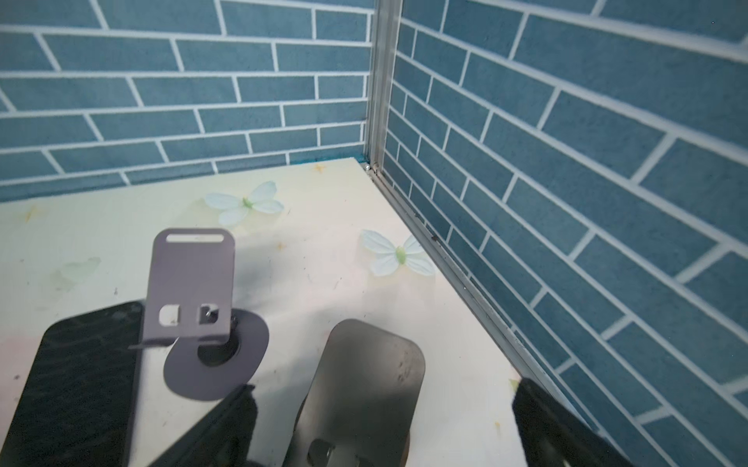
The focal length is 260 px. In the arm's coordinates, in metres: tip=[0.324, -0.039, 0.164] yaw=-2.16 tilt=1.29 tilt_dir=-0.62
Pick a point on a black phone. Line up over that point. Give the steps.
Black phone: at (71, 425)
Spot straight below the gripper: (362, 456)
Gap right in the image ≈ -0.214 m
Gap up in the image ≈ 0.024 m
Image right, in the arm's axes = (cos(yaw), sin(yaw)) = (cos(-2.16), sin(-2.16)) = (-0.556, -0.831)
Image up, in the arm's axes = (-sin(yaw), cos(yaw)) = (0.831, -0.556)
Move = gap right × image right + gap up × image up = -0.214 × (-0.556, -0.831) + 0.024 × (0.831, -0.556) = (0.139, 0.164) m
New position = tip + move = (0.324, -0.039) + (0.139, 0.164) = (0.463, 0.125) m
Length of the move = √(0.139² + 0.164²) = 0.215 m
Already lined up (within 0.02 m)? 0.215 ≥ 0.02, so no
